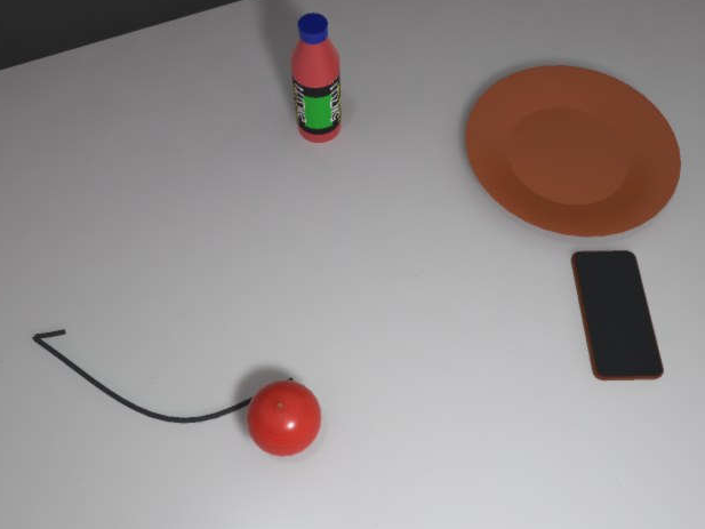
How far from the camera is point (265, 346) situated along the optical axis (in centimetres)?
68.0

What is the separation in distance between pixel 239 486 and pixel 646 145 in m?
0.583

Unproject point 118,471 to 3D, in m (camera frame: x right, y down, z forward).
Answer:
(-0.216, 0.191, 0.622)

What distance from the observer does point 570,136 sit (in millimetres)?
798

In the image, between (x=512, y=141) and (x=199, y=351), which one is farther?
(x=512, y=141)

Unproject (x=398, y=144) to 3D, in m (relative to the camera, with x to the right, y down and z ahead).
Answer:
(0.054, -0.141, 0.798)

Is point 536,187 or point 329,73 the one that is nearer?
point 329,73

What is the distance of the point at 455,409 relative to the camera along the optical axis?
0.650 metres

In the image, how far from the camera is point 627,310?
690 millimetres

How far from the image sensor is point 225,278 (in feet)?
2.347

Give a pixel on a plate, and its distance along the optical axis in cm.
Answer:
(573, 151), 78.8 cm

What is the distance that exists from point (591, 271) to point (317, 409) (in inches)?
12.83

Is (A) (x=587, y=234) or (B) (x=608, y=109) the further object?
(B) (x=608, y=109)

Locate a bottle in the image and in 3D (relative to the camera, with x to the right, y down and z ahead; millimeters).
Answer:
[315,80], at (-38, -192, 706)

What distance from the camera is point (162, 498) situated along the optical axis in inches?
24.07

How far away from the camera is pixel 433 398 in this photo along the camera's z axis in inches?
25.79

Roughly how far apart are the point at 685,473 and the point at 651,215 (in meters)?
0.267

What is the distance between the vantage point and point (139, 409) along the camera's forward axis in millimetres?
644

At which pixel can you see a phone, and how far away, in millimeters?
(616,315), 687 millimeters

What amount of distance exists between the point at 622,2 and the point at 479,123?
12.08 inches
